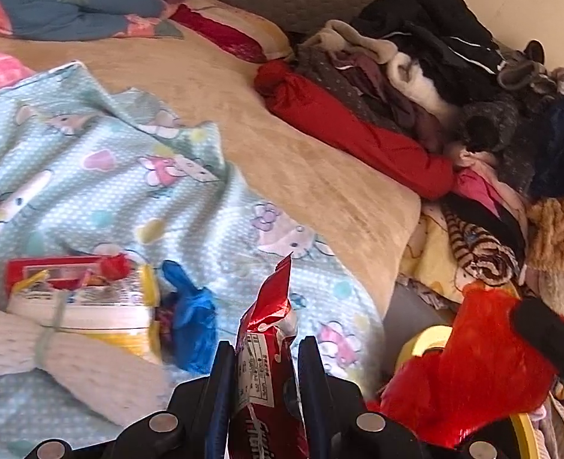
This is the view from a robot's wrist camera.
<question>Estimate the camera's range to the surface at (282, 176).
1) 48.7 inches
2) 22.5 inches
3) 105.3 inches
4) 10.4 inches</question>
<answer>2)</answer>
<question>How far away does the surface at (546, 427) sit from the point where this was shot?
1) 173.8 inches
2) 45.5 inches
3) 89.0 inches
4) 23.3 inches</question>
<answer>4)</answer>
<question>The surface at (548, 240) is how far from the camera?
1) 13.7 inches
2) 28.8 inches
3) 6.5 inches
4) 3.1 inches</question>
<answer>2)</answer>
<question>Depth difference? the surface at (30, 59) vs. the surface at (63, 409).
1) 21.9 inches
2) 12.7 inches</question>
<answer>2)</answer>
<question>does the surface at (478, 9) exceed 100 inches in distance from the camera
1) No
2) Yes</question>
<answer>1)</answer>
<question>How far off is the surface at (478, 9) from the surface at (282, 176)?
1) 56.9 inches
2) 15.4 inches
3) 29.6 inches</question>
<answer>1)</answer>
